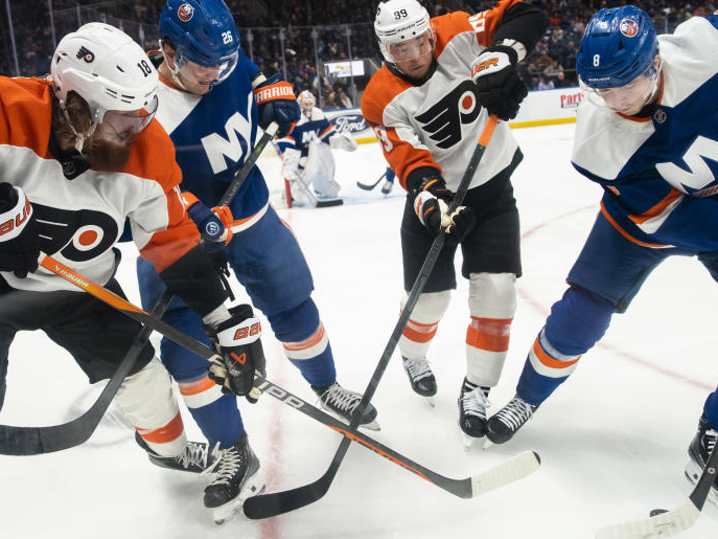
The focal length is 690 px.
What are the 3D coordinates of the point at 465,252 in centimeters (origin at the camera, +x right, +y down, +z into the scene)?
(34, -5, 224)

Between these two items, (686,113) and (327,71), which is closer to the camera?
(686,113)

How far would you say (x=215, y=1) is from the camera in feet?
5.97

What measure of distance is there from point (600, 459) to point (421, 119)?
1163 millimetres

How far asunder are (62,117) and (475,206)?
1.28 meters

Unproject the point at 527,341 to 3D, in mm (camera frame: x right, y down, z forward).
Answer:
(712, 306, 2936)

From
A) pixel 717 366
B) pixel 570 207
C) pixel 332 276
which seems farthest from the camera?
pixel 570 207

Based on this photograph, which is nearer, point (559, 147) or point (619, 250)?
point (619, 250)

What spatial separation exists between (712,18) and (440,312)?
3.88 feet

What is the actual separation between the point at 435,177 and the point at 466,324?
1256mm

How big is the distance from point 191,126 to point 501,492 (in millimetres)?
1343

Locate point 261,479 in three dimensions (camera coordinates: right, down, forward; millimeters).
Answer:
(-278, 599, 1963)

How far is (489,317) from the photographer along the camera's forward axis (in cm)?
221

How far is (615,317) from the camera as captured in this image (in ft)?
9.90

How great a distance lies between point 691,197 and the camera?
178 cm

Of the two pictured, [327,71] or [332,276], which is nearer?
[332,276]

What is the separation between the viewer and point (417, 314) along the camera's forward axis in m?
2.41

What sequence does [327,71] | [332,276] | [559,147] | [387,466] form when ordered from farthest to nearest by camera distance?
[327,71], [559,147], [332,276], [387,466]

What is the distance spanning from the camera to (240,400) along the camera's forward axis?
8.30 ft

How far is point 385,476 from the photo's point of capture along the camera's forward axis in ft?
6.65

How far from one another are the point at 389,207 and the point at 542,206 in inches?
51.7

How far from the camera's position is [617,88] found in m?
1.64

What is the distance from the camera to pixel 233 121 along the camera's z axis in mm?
2051
